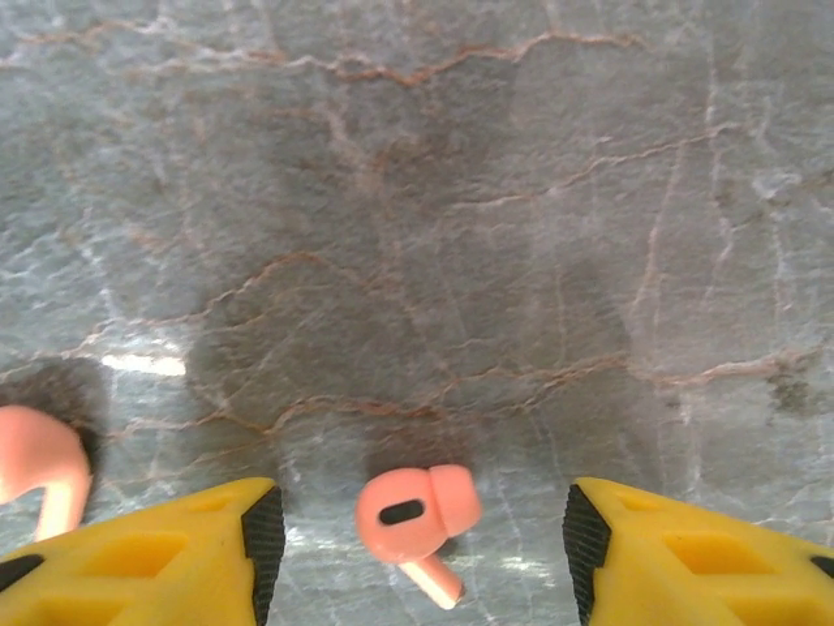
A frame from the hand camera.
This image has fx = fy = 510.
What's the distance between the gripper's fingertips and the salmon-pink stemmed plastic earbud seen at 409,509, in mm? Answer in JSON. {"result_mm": 9}
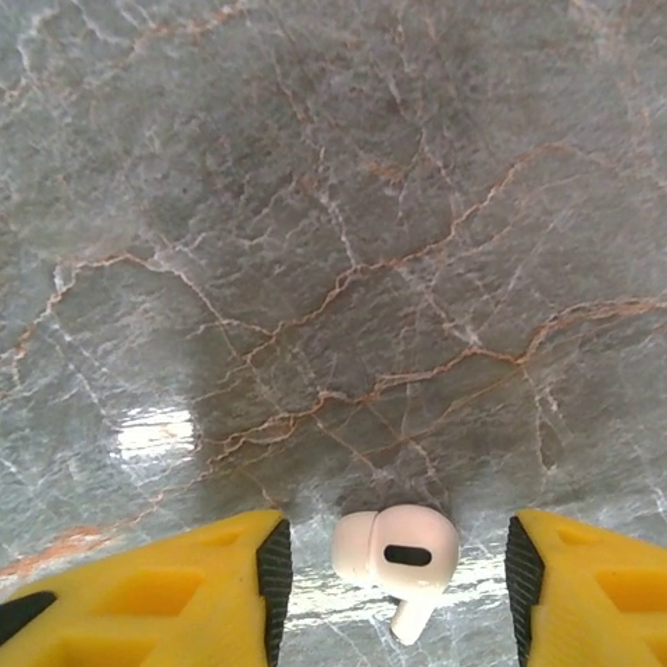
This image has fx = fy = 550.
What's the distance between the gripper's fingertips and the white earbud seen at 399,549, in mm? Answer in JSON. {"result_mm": 3}
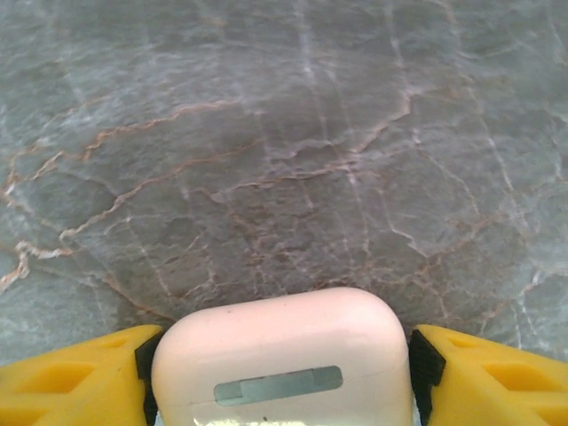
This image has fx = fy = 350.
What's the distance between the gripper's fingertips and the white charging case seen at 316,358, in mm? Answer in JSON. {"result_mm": 21}
